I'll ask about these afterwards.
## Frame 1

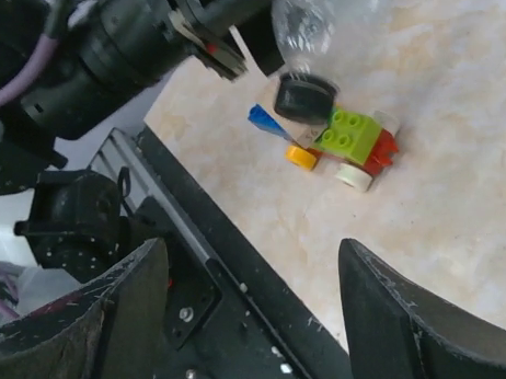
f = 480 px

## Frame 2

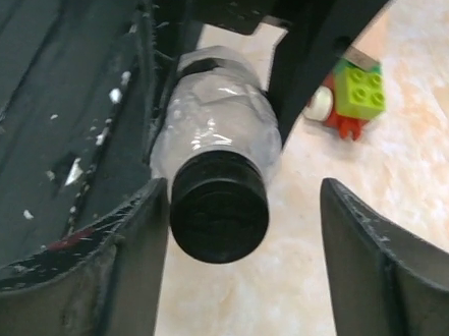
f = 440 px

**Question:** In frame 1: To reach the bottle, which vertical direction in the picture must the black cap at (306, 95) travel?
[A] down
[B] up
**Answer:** [B] up

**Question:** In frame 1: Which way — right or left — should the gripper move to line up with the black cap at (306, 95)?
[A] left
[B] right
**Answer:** [B] right

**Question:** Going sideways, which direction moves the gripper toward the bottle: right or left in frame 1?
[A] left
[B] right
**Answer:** [B] right

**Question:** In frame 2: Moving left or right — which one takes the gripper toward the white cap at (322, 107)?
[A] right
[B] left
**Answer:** [A] right

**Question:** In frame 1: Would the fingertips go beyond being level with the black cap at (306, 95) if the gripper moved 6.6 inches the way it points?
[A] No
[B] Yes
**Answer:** [B] Yes

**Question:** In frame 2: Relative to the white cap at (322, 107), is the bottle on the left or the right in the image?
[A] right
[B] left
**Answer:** [B] left

